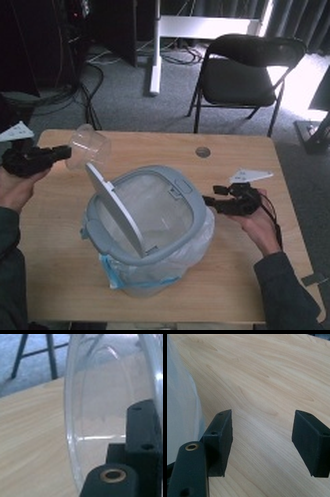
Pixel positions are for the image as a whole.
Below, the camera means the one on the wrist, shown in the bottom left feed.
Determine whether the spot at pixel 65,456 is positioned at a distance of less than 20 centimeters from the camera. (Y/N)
N
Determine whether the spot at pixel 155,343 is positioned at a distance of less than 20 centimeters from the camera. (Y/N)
Y
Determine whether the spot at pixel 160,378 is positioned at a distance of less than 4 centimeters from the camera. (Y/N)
N
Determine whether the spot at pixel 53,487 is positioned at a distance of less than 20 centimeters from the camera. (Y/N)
N
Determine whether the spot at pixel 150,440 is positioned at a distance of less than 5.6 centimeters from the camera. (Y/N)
N
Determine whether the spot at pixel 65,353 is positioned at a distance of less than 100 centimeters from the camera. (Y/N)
N
